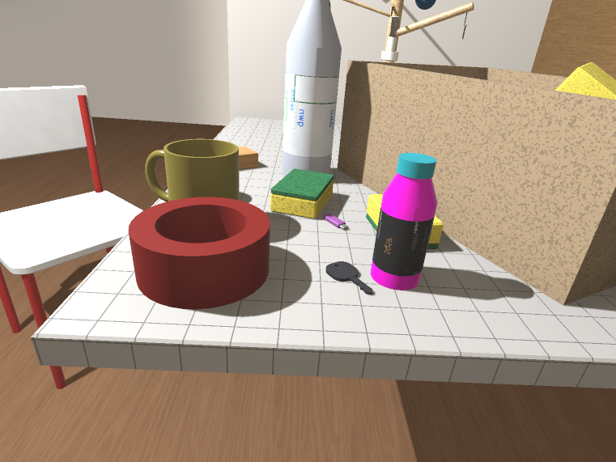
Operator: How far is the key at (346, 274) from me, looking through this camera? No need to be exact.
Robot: approximately 36 cm
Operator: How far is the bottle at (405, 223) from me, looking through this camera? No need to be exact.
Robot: approximately 32 cm
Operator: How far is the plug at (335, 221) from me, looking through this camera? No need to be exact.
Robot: approximately 45 cm
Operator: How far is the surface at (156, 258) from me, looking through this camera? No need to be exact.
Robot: approximately 29 cm
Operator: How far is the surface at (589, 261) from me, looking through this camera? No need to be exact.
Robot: approximately 33 cm
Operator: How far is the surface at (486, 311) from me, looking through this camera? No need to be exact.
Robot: approximately 32 cm
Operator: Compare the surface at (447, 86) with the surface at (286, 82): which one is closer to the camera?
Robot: the surface at (447, 86)
